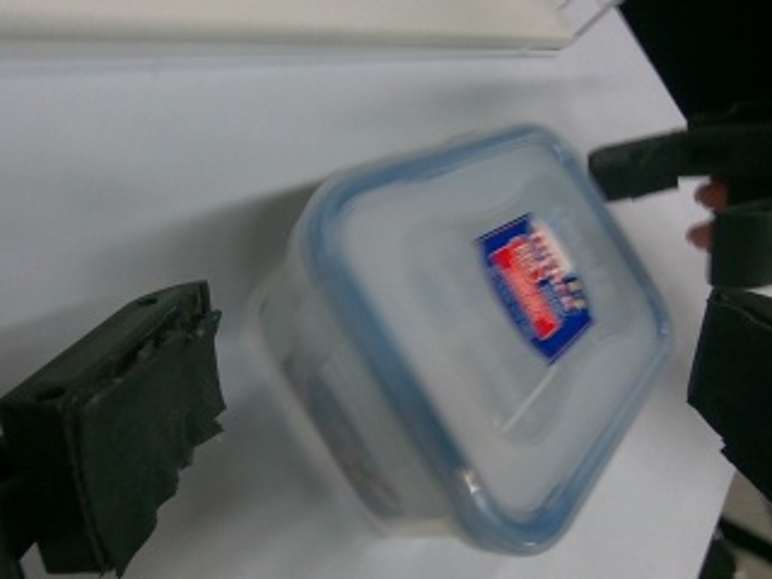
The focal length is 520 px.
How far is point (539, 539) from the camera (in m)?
0.108
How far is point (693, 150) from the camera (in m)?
0.210
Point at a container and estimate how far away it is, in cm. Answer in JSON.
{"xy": [474, 336], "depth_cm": 11.7}
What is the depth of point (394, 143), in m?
0.209
